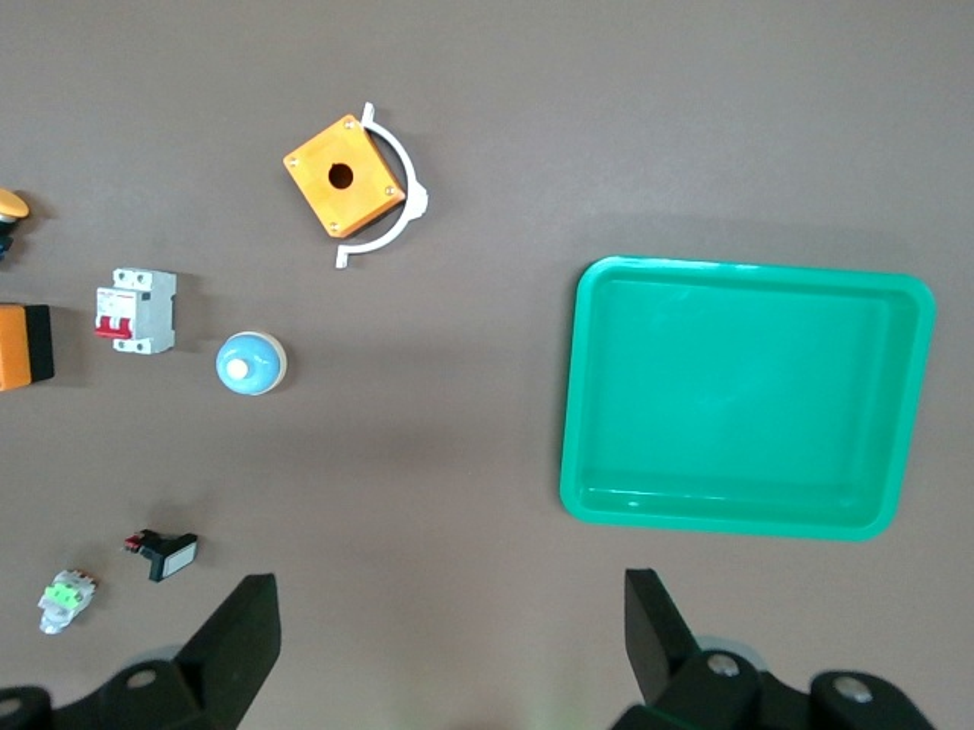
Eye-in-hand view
how far is it the white curved clip @ x=417, y=198 to the green tray @ x=741, y=396
Round it. Answer in a sentence.
Answer:
The distance is about 0.37 m.
Give me the width of the green tray, please. Round it. Tell me briefly.
Answer:
About 0.33 m.
